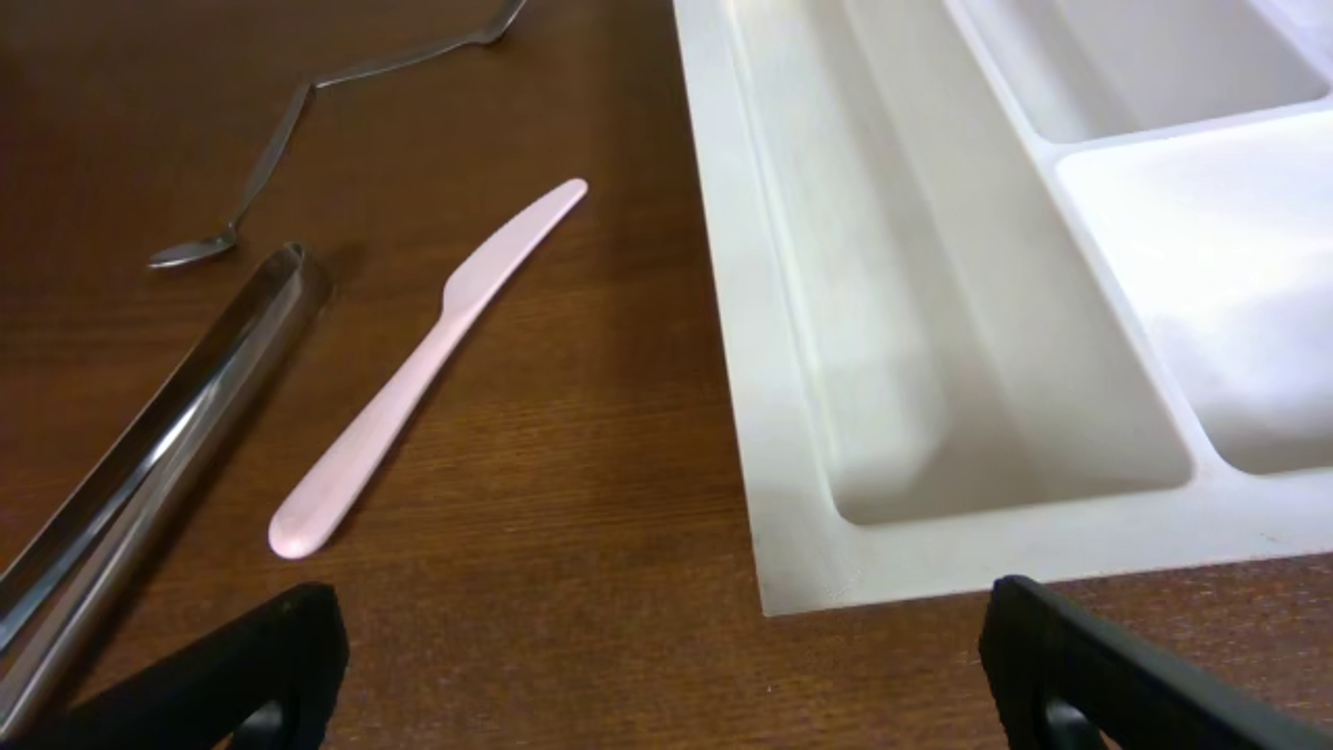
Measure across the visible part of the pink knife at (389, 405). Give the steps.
Actual size ≈ 16.4 cm
Edges: (279, 554), (548, 193)
Size in pixels = √((548 − 279)² + (554 − 193)²) = 450 px
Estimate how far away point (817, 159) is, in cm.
26.5
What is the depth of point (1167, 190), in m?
0.191
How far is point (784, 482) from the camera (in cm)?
15.7
